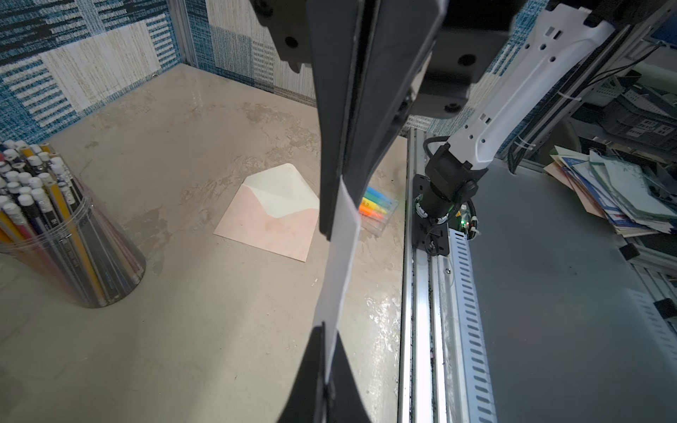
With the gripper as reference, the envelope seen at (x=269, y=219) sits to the left.
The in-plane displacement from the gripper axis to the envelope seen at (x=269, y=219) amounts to 9.7 cm left and 13.0 cm down.
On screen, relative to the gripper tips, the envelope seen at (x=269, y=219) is higher.
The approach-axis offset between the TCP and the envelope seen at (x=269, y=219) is 31.6 cm.
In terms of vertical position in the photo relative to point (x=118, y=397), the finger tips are further up.
